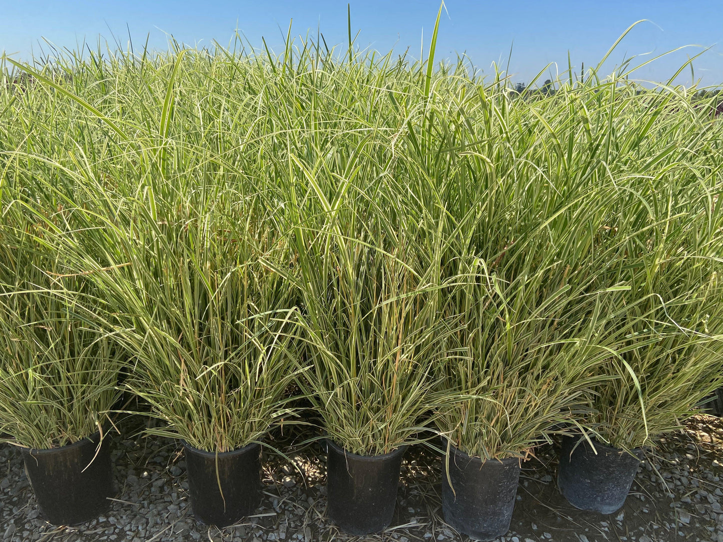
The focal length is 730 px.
**Question:** Let me know the length of the plastic pot rim near 484,460.
**Answer:** Roughly 15 cm at its longest.

**Question:** distance camera the black nursery pot near 362,489
**Answer:** It's 152 cm away.

**Question:** Would you say the black nursery pot near 362,489 is wider than 7.9 cm? Return a boolean.
**Answer:** true

**Question:** the ribbed plastic pot near 71,480 how wide
**Answer:** 17 cm wide.

**Question:** How much distance separates the camera from the plastic pot rim near 484,460?
**Answer:** Somewhere near 149 cm.

